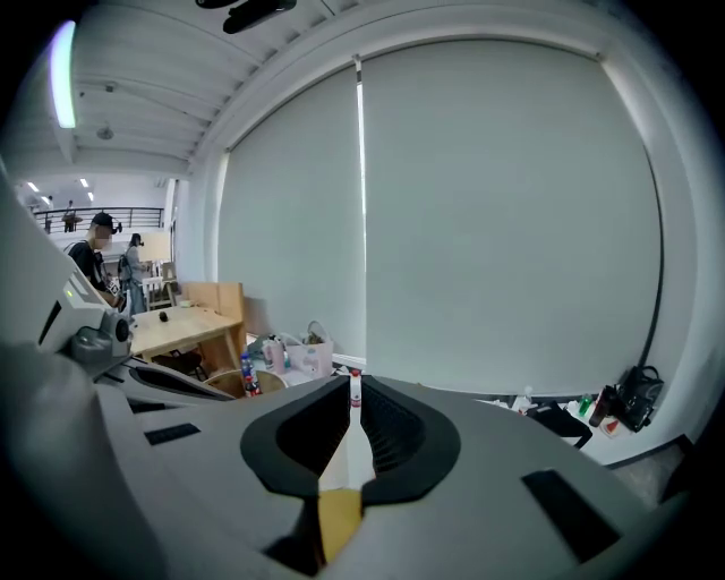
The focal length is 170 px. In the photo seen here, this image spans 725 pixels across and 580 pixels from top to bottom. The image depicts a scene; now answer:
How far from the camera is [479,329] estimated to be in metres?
0.636

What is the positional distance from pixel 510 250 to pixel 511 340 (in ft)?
1.241

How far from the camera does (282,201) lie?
1.028 metres

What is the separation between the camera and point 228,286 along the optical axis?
1128 mm

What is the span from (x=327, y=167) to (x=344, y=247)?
0.503 metres

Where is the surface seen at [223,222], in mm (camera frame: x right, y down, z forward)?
(-1364, -666, 1362)

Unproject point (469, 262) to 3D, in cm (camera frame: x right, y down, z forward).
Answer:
(44.0, -11.2, 62.5)

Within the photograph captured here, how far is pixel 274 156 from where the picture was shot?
101.9 centimetres

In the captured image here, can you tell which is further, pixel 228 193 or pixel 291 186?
pixel 228 193

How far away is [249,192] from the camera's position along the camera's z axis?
45.72 inches

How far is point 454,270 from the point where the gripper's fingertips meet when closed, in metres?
0.688

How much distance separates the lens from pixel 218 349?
42.52 inches

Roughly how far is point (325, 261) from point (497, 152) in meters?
1.008

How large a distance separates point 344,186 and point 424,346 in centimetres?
91.2

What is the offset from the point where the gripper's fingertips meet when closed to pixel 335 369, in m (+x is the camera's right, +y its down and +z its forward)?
(-0.153, 0.451, 0.903)

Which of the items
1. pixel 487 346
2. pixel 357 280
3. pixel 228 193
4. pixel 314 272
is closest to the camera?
pixel 487 346

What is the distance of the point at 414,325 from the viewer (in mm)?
756

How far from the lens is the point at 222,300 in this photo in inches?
46.07

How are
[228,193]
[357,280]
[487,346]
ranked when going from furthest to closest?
[228,193], [357,280], [487,346]

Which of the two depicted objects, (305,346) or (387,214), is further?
(305,346)

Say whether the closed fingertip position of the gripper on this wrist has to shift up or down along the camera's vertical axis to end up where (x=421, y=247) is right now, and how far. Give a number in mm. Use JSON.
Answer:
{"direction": "up", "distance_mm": 234}

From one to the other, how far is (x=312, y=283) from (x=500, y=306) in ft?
3.225

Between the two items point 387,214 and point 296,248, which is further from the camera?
point 296,248

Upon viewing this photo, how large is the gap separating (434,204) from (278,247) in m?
0.992

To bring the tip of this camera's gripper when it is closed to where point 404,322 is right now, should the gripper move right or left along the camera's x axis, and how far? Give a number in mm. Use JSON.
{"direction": "right", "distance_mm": 208}

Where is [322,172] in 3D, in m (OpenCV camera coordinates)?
(-0.231, -0.692, 0.883)

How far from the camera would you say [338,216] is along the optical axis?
2.909 feet
